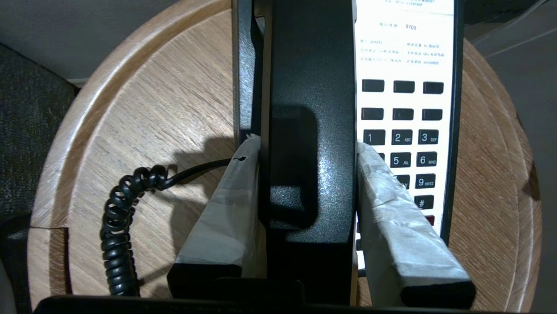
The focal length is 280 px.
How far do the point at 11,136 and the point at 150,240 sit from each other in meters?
0.35

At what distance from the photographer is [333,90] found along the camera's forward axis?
119 millimetres

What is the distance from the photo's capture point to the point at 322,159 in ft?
0.38

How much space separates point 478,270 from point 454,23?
0.706 feet

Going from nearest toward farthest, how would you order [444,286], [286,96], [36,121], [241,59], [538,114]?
[444,286] → [286,96] → [241,59] → [36,121] → [538,114]

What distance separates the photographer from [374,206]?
98mm

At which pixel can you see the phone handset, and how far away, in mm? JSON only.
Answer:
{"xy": [311, 165], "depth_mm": 116}

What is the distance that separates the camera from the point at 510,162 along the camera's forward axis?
0.27 meters

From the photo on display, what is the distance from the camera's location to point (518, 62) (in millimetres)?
776

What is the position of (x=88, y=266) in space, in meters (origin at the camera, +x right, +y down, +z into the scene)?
(-0.133, 0.072, 0.188)

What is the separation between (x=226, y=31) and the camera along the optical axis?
0.684 feet

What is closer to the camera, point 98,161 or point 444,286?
point 444,286

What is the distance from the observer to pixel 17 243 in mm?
412

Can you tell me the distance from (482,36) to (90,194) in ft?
2.94

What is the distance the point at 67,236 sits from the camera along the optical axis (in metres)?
0.18

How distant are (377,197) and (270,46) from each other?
0.251ft

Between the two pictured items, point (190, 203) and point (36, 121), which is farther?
point (36, 121)

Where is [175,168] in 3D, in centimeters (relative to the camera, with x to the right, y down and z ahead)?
(-7.7, 0.5, 20.0)
